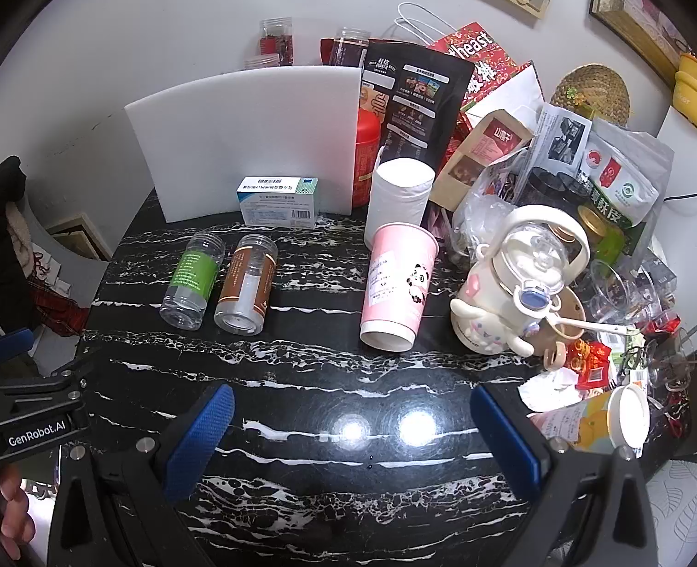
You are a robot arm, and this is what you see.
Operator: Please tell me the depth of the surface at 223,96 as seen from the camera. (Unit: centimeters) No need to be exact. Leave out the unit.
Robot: 29
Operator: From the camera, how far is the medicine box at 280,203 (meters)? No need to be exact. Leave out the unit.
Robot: 0.41
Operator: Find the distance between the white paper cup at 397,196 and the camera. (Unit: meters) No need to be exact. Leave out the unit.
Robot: 0.33
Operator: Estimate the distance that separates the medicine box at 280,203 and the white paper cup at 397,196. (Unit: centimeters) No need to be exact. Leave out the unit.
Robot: 18
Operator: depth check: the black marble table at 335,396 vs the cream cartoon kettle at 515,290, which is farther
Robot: black marble table
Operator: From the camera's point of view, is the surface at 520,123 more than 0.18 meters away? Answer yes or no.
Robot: yes
